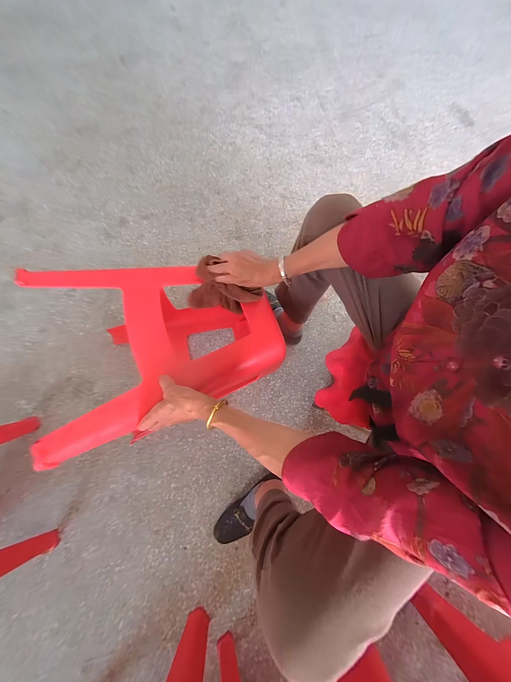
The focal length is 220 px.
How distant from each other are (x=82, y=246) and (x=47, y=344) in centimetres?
41.7

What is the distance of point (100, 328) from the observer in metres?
0.781

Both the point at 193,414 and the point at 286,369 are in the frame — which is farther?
the point at 286,369

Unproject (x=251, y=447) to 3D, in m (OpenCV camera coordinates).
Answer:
(-0.005, 0.145, 0.296)

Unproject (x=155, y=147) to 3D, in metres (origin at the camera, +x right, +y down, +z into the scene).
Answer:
(-0.477, -0.924, 1.039)

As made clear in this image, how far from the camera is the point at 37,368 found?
0.736 meters

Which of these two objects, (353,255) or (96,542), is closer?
(353,255)

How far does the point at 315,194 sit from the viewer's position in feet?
3.232

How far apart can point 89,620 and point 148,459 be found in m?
0.389

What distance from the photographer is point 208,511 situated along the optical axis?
642mm

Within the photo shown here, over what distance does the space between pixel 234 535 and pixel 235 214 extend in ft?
3.749

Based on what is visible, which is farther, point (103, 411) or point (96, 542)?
point (96, 542)

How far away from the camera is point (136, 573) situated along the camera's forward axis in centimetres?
59.3

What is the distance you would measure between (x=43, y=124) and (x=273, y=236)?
4.345 ft

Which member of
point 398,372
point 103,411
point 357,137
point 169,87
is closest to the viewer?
point 398,372

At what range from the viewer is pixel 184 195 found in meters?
0.967

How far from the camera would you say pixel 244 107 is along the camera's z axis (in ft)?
3.716

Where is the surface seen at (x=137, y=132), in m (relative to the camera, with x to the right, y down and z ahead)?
(-0.571, -1.010, 1.054)

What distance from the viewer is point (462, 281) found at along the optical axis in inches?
7.67

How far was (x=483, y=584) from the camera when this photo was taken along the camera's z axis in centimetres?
14.8

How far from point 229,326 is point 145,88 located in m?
1.501

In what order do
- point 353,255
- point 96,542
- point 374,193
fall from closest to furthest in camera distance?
point 353,255
point 96,542
point 374,193

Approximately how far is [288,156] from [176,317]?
0.967 metres
